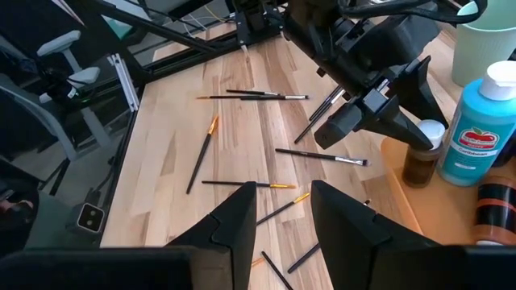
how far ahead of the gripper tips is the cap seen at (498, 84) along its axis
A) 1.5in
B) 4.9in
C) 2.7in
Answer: B) 4.9in
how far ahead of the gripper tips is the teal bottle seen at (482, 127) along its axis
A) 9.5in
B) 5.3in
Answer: B) 5.3in
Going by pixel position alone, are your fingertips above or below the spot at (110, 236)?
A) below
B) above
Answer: B) above
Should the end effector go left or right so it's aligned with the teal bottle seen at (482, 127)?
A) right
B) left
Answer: A) right
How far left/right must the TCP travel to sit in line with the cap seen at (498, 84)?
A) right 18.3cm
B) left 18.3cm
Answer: A) right 18.3cm
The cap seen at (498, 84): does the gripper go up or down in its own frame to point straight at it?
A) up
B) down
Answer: A) up
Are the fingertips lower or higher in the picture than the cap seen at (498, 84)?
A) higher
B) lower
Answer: B) lower
